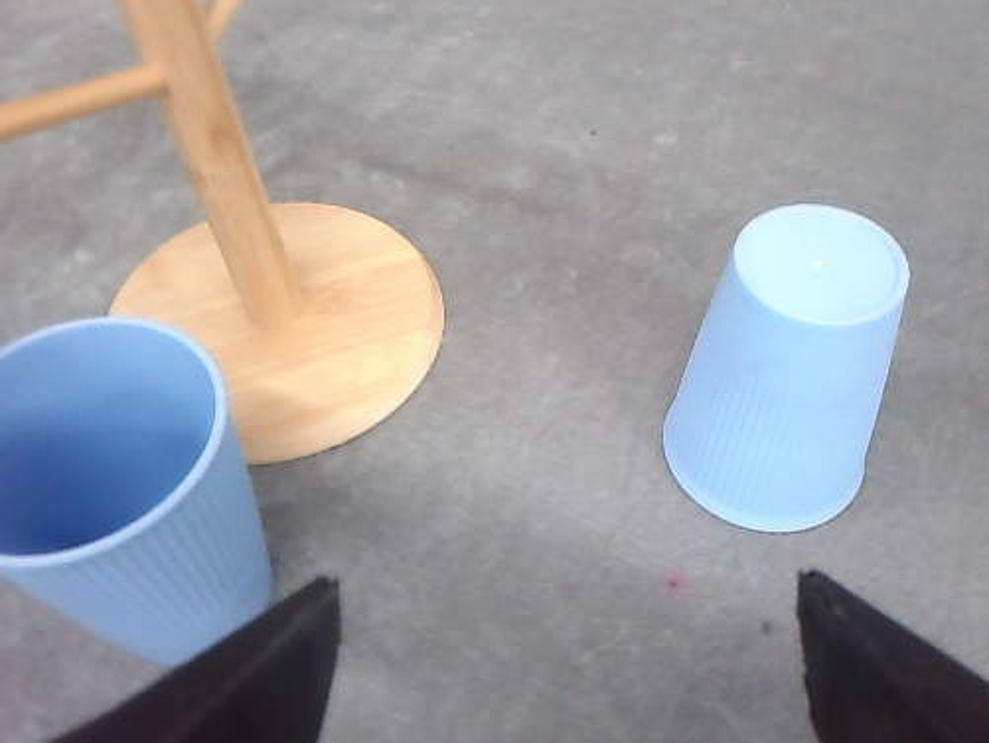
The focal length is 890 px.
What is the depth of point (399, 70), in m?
0.536
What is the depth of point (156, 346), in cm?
27.7
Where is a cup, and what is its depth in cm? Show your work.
Location: (89, 477)
Edges: (41, 332), (128, 648)
Size in the image = √((128 - 41)² + (648 - 332)²) = 328 px
Actual size ≈ 10.3 cm
Depth = focal length · actual size / size in the image = 890 · 10.3 / 328 = 27.9 cm
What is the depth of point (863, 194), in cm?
47.5
